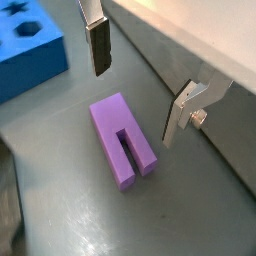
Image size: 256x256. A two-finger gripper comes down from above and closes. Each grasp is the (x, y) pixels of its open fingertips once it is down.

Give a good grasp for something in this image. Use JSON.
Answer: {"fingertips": [[95, 153], [141, 127]]}

